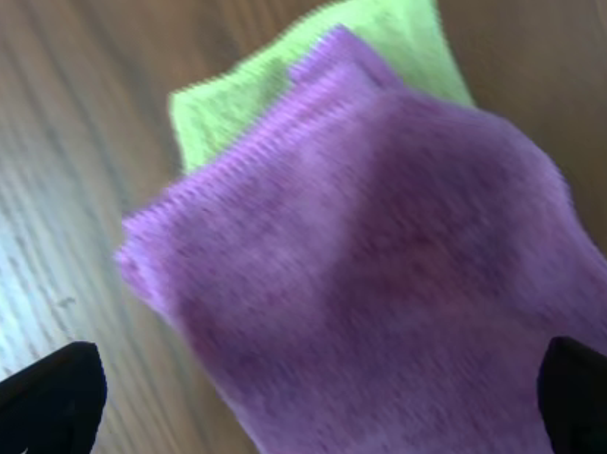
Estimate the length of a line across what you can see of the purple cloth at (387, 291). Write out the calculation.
Real span ~ 12.9 cm
Endpoints: (235, 411), (551, 163)
Span in pixels = sqrt((551 - 235)**2 + (411 - 163)**2) = 402 px
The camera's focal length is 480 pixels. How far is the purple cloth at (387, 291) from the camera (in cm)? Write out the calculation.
Distance = focal length * real span / span in pixels = 480 * 12.9 / 402 = 15.4 cm
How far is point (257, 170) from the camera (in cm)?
15.8
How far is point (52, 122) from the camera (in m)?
0.183
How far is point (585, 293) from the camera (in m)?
0.142
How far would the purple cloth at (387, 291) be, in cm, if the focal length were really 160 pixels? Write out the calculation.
Distance = focal length * real span / span in pixels = 160 * 12.9 / 402 = 5.1 cm
